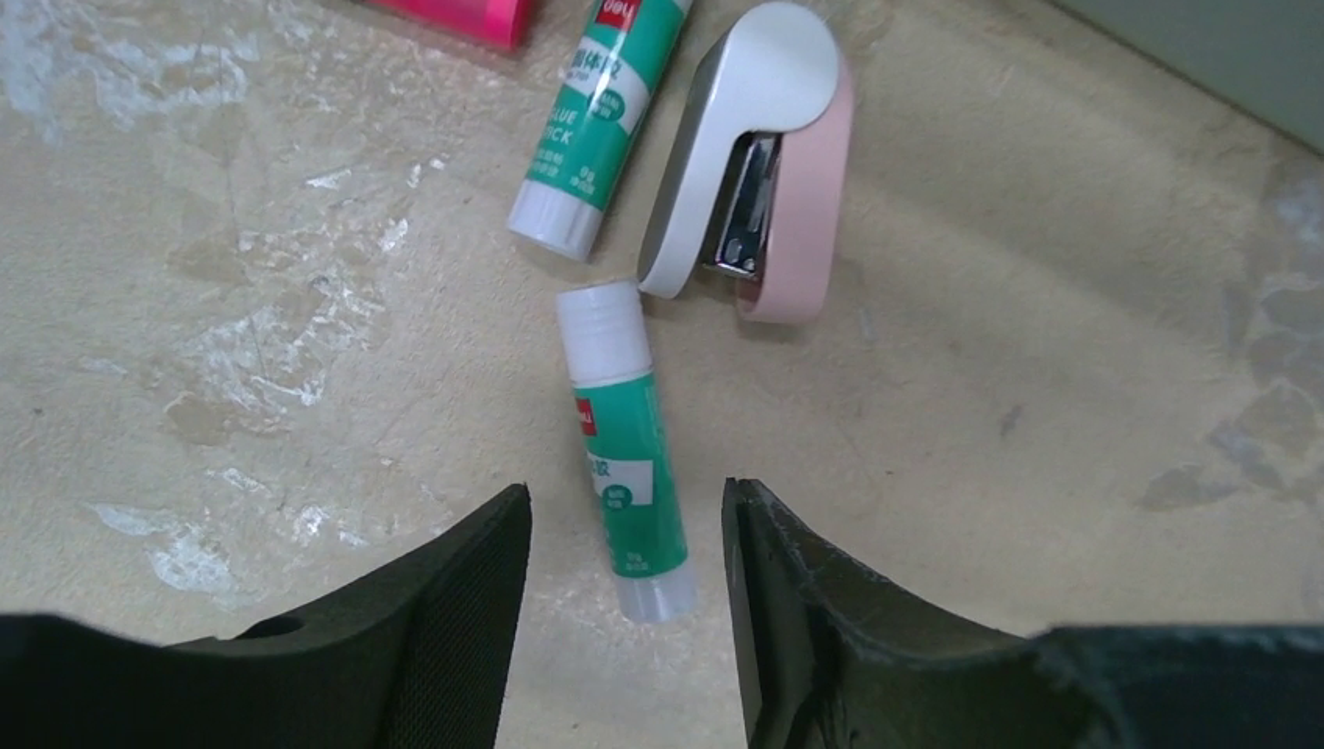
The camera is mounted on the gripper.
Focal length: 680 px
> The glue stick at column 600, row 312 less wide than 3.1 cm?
yes
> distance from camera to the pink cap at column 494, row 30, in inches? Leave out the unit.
6
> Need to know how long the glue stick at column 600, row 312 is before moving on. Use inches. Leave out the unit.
3
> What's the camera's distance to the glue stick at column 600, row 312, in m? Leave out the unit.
0.15
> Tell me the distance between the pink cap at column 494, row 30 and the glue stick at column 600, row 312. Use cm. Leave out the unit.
7
